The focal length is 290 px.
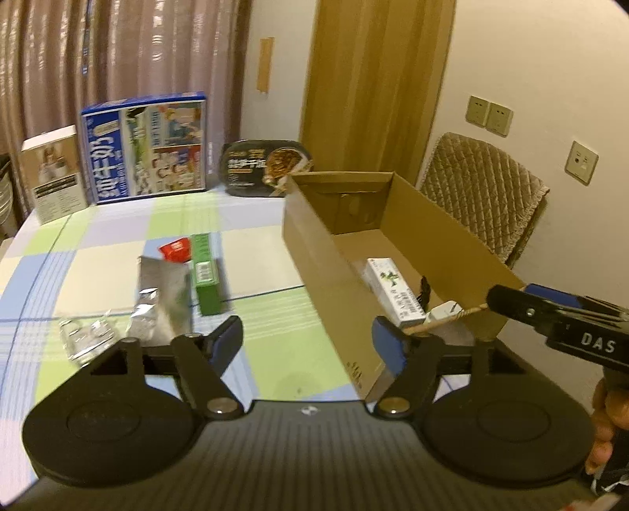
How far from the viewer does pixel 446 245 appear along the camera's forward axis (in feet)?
1.395

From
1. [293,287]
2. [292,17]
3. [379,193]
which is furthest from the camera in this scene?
[292,17]

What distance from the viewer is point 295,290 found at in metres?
0.437

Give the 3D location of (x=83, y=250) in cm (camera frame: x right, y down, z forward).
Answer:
(-41.6, 0.0, 42.5)

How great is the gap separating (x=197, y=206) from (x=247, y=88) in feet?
3.025

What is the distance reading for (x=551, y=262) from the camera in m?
0.609

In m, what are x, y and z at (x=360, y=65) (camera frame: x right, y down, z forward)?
(0.143, -0.526, 0.705)

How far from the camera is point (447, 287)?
435 mm

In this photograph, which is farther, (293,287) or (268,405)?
(293,287)

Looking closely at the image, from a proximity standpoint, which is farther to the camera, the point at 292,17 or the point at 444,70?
the point at 444,70

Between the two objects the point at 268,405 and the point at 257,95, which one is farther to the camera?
the point at 257,95

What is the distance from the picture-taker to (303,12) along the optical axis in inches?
24.96

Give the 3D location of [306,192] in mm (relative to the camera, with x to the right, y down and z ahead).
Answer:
(-5, -99, 489)

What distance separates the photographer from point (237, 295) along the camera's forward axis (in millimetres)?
412

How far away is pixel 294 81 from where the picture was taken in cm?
75.7

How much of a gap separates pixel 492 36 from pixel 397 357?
1.010 metres

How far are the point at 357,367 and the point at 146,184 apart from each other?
572 mm

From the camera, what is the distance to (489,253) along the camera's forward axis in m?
0.344

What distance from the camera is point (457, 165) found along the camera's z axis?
807 millimetres

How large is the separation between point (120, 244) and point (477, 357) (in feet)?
1.821

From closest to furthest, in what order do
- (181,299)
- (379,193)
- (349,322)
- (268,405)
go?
(268,405), (349,322), (181,299), (379,193)

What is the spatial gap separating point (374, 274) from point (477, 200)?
1.843 feet

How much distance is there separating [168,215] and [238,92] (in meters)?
1.078
